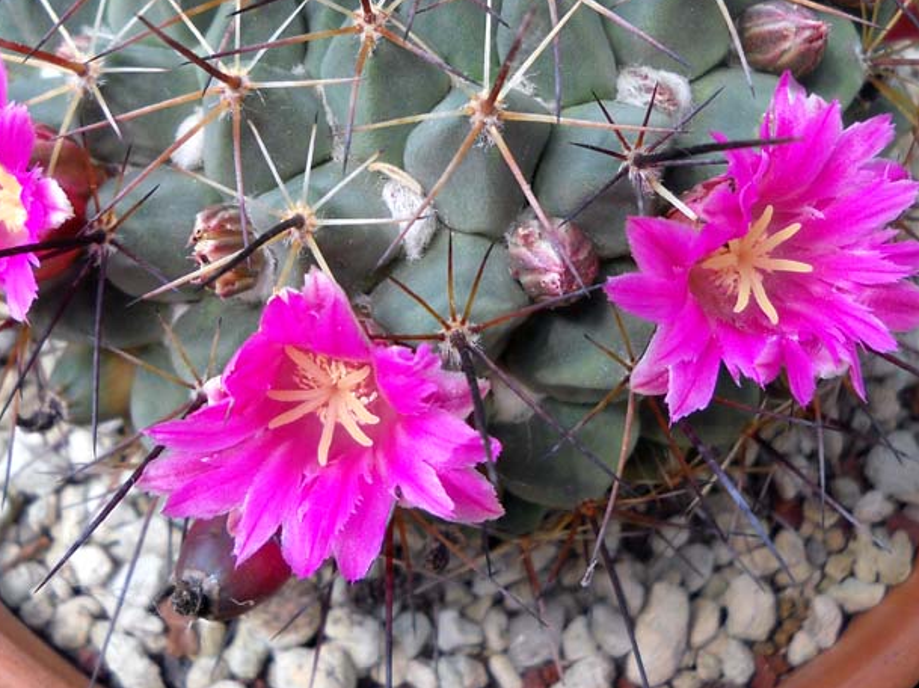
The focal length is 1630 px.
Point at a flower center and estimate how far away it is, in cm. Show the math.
Location: (328, 399)
Edge pixels: (285, 353), (371, 439)
Size in the image = sqrt((371 - 285)^2 + (439 - 353)^2) = 122 px
Physical size: about 1.1 cm
Depth = focal length * physical size / size in the image = 1630 * 1.1 / 122 = 14.7 cm
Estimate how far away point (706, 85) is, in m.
0.159
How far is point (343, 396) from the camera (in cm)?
14.1
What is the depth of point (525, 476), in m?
0.164
